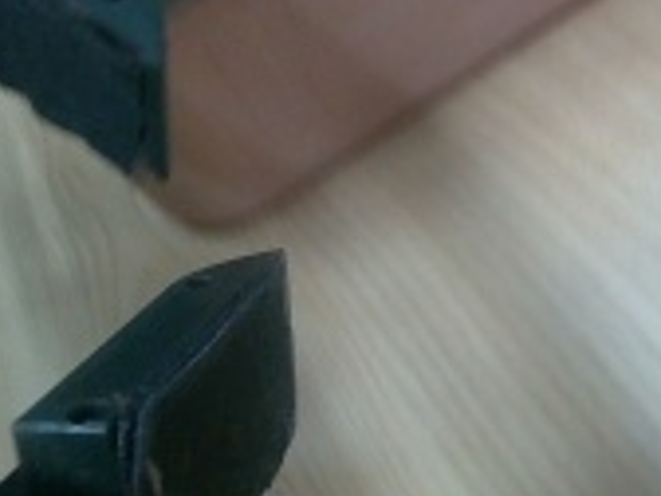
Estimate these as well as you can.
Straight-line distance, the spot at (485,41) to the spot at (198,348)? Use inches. 8.1 in or so.
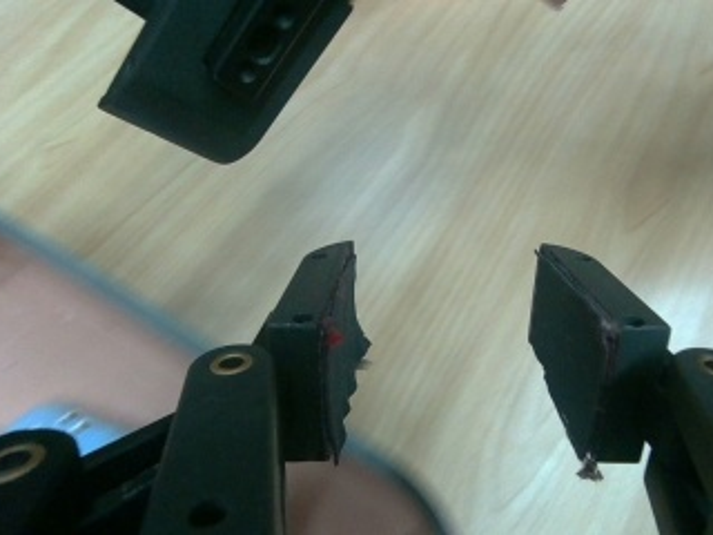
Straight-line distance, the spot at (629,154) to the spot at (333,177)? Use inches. 6.4 in or so.
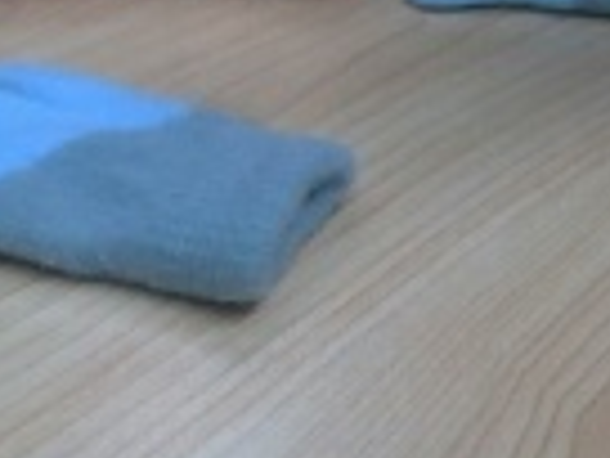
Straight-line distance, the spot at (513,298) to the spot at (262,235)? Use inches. 2.2 in or so.
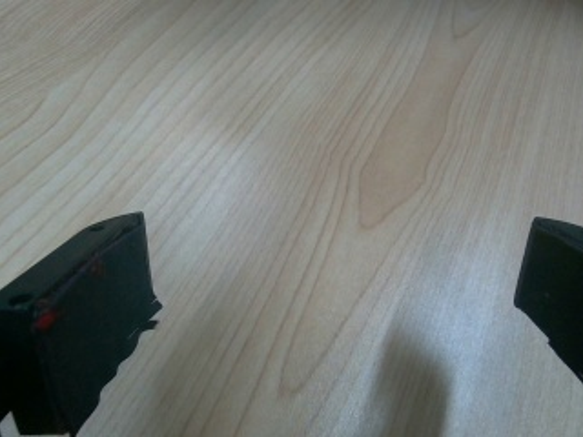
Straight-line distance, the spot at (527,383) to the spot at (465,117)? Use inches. 4.2 in or so.
